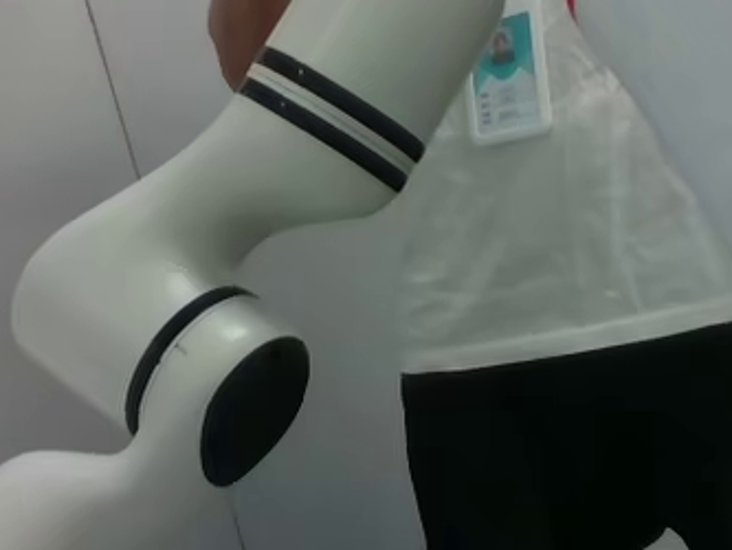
camera range gap the surface at 293,522 over the surface at 561,320: 0.50 metres
Euclidean distance the surface at 409,293 to the surface at 192,117: 0.50 metres
the surface at 25,210 camera distance: 1.42 metres
range to the surface at 409,293: 1.13 metres
depth at the surface at 649,427: 1.08 metres
depth of the surface at 438,331: 1.11 metres
the surface at 192,117 depth: 1.52 metres
